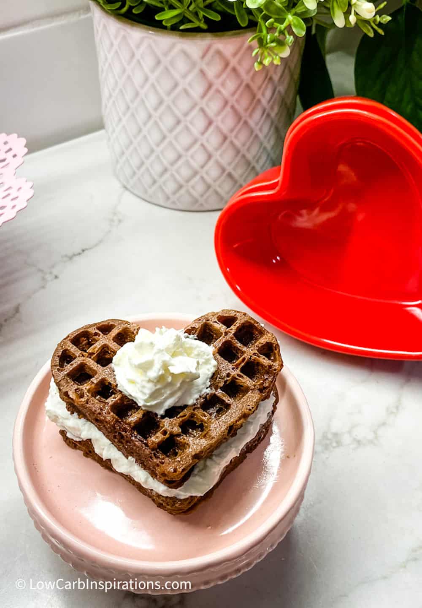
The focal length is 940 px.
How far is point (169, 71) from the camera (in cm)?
51.6
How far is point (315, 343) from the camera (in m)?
0.51
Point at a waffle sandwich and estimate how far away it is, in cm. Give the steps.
Pixel: (181, 430)
Edges: (48, 414), (276, 401)
Apparent size = √((276 − 48)² + (414 − 401)²) = 228 px
True size ≈ 10.1 cm
Depth = focal length × true size ÷ apparent size = 940 × 10.1 ÷ 228 = 41.6 cm
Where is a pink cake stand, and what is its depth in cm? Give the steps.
Pixel: (147, 529)
Edges: (25, 500), (303, 498)
Apparent size = √((303 − 25)² + (500 − 498)²) = 278 px
True size ≈ 12.1 cm
Depth = focal length × true size ÷ apparent size = 940 × 12.1 ÷ 278 = 40.9 cm
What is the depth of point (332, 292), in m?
0.54
